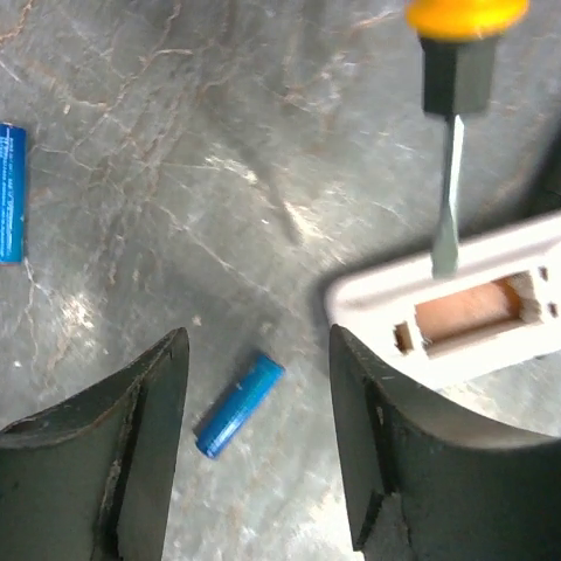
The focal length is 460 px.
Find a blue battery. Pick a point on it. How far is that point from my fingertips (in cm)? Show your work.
Where the fingertips would meet: at (257, 341), depth ≈ 14.9 cm
Blue battery: at (6, 166), depth ≈ 13.7 cm
Ahead = object depth - fingertip depth = 13.7 - 14.9 = -1.2 cm
Right of the fingertips ≈ -7.5 cm
Down from the fingertips ≈ -5.4 cm
Straight-line distance = sqrt(ahead^2 + right^2 + down^2) = sqrt((-1.2)^2 + (-7.5)^2 + (-5.4)^2) = 9.3 cm
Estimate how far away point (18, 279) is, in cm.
15.2
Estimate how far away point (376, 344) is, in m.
0.161
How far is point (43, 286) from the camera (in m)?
0.154
